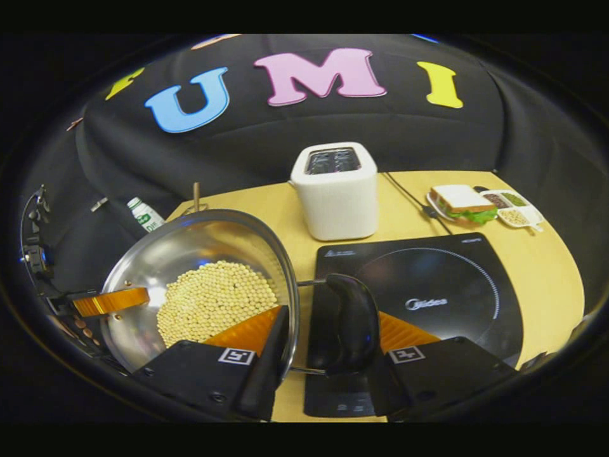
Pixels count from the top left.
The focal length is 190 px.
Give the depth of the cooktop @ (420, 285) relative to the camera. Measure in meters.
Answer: 0.18 meters.
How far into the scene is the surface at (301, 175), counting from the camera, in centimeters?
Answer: 27 centimeters.
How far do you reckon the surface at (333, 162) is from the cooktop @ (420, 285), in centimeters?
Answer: 24 centimeters.
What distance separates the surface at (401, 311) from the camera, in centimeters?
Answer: 17 centimeters.
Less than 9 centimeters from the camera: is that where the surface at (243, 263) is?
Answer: No.
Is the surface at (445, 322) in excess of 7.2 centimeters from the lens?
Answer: Yes.
